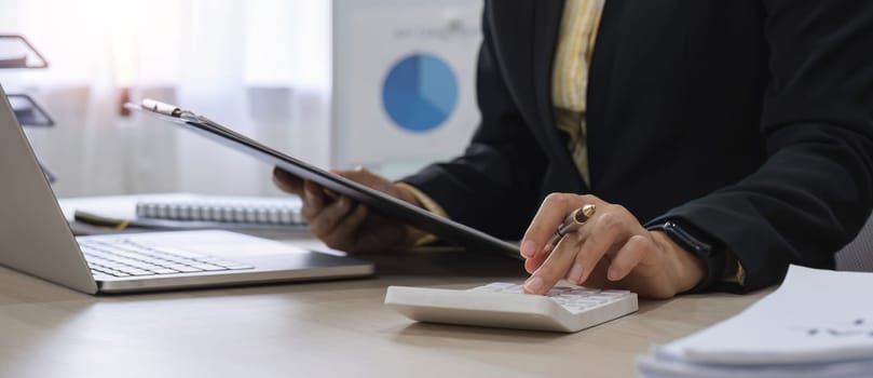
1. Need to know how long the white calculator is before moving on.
End to end, the white calculator spans about 16 cm.
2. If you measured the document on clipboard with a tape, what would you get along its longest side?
The maximum extent of the document on clipboard is roughly 31 cm.
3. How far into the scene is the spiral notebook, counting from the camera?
Looking through the camera, the spiral notebook is about 169 cm away.
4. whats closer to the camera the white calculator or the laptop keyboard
The nearer to the camera, of the white calculator and the laptop keyboard, is the white calculator.
